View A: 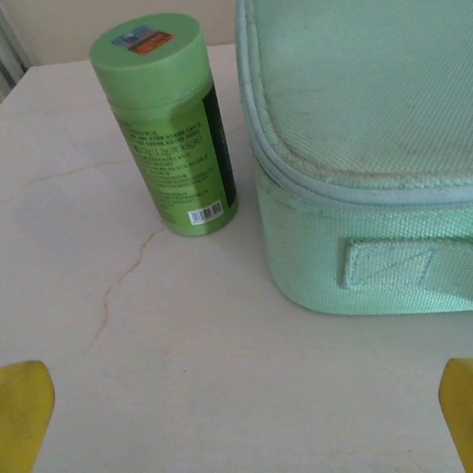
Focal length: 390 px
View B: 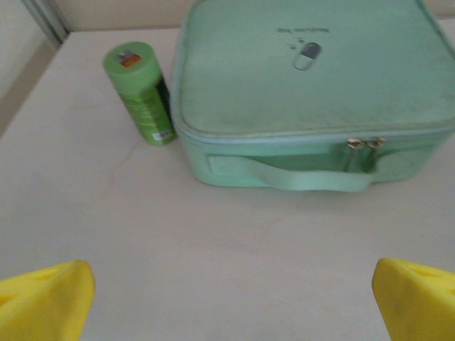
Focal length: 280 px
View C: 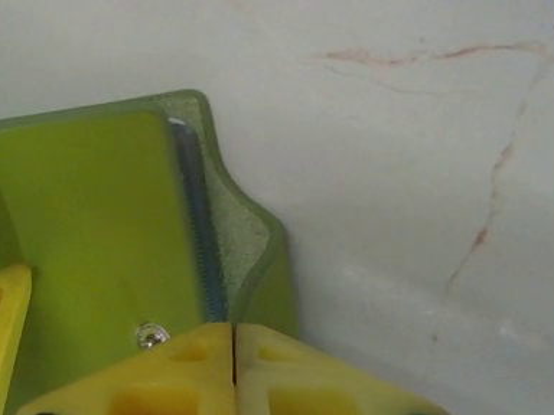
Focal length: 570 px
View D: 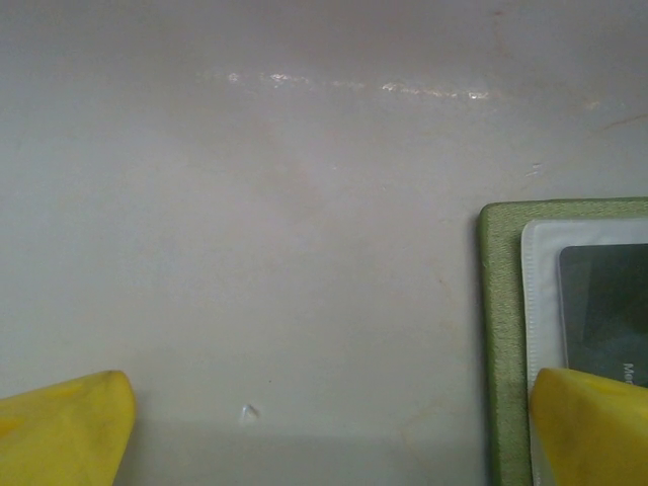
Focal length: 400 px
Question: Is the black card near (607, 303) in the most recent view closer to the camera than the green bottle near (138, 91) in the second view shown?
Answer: Yes

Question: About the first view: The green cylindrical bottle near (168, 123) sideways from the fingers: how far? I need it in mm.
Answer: Left 33mm

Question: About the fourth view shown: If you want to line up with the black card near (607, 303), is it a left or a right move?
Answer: Right

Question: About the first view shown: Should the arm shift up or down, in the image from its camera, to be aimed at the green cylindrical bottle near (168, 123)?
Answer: Up

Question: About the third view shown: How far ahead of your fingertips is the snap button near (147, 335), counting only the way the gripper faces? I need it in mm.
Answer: 23mm

